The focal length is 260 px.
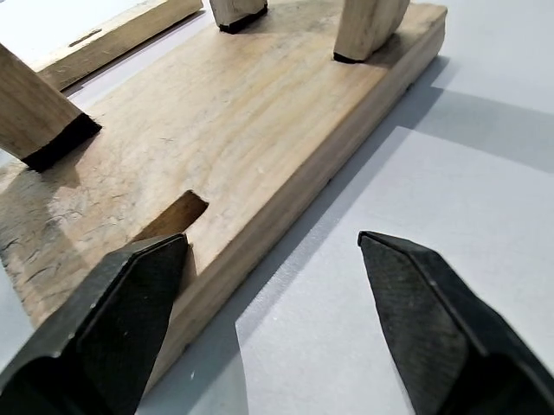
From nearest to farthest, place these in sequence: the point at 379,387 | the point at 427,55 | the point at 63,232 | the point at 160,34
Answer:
the point at 379,387, the point at 63,232, the point at 427,55, the point at 160,34

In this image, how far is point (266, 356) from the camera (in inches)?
3.75

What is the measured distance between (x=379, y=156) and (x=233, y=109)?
0.258 ft

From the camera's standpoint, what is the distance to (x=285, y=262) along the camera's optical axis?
0.113 m

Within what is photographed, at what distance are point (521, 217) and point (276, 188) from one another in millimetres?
99

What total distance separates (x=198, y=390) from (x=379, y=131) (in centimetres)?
14.2

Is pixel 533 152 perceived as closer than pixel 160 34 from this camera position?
Yes

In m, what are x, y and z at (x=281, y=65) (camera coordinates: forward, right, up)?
(0.150, 0.004, 0.090)

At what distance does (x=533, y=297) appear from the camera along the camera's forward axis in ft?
0.297

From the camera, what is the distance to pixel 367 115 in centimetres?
13.1

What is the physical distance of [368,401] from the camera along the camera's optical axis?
0.271 ft

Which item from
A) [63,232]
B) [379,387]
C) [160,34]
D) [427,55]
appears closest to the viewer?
[379,387]

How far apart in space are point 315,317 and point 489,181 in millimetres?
97

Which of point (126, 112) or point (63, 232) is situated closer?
point (63, 232)

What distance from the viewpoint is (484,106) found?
13.6cm

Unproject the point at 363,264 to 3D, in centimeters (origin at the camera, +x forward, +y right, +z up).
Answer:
(10.7, 3.6, -1.7)

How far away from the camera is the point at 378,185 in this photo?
12.3cm

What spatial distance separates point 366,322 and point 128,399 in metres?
0.075

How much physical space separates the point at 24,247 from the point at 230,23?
0.192 meters

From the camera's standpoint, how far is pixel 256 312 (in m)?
0.104

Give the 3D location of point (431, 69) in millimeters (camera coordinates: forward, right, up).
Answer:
(155, 93, 91)

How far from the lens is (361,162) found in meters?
0.130

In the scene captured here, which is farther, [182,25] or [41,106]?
[182,25]
